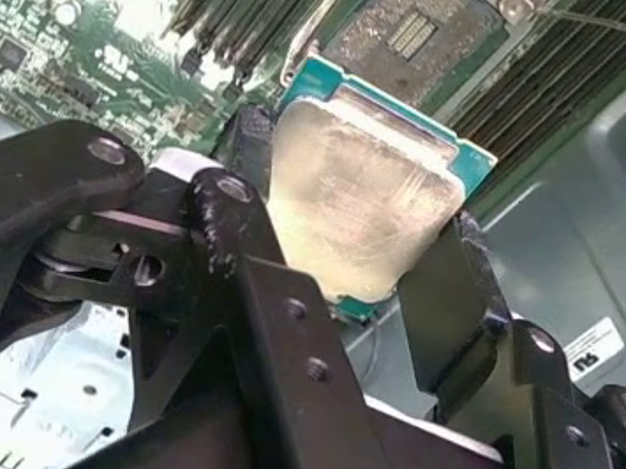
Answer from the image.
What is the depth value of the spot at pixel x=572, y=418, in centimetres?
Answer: Roughly 9.7 cm from the viewpoint.
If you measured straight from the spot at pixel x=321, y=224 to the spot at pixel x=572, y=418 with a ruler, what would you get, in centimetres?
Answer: It comes to 6.9 cm.
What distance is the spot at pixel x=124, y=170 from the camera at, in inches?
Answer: Around 4.0 in.
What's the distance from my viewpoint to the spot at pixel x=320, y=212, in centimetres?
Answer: That's 14.8 cm.
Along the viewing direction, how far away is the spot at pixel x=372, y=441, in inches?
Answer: It's about 2.9 in away.
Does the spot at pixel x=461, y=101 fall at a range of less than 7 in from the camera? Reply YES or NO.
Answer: NO.
